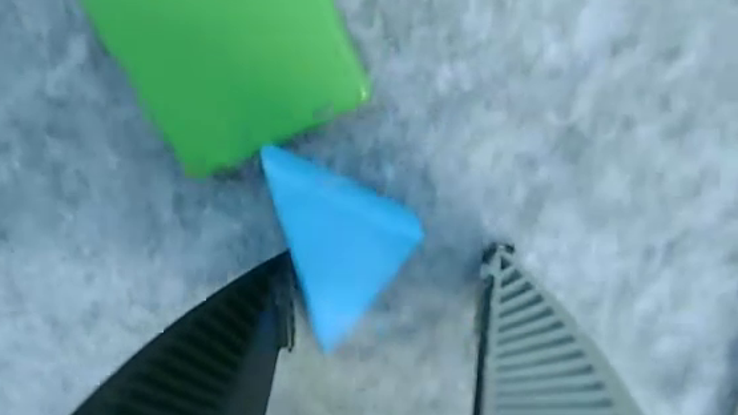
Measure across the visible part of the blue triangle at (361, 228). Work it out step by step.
Actual span: about 2.4 cm
Edges: (290, 250), (412, 213)
Apparent span = sqrt((412 - 290)^2 + (250 - 213)^2) = 127 px
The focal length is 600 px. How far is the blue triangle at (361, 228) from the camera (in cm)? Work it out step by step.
Depth = focal length * actual span / apparent span = 600 * 2.4 / 127 = 11.3 cm
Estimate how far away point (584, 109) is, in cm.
10.7
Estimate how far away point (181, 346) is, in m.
0.098
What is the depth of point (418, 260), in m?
0.122
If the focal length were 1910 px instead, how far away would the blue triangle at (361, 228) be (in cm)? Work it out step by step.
Depth = focal length * actual span / apparent span = 1910 * 2.4 / 127 = 36.1 cm
